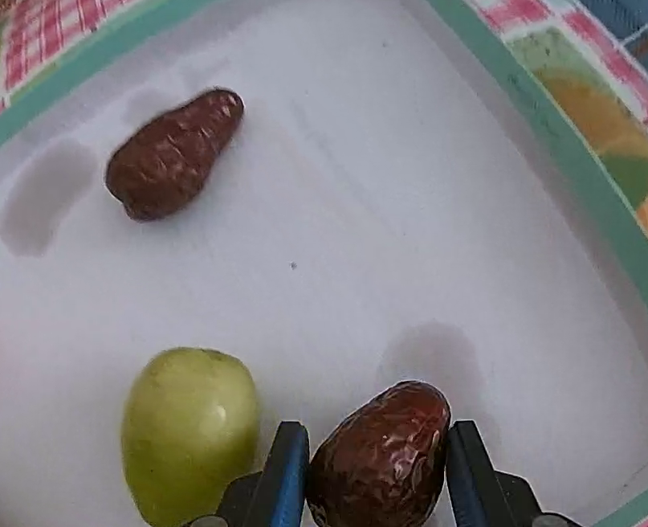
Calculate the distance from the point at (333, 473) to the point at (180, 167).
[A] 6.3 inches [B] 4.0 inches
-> B
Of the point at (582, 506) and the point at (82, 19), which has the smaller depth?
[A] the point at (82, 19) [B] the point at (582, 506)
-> B
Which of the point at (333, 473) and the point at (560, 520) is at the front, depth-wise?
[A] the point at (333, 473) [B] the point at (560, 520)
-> B
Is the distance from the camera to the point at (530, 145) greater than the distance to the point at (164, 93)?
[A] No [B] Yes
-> A
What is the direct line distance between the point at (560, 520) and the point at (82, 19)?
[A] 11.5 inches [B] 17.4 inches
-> A
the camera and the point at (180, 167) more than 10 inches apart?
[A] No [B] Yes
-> A
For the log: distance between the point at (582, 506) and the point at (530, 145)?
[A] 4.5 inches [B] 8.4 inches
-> A
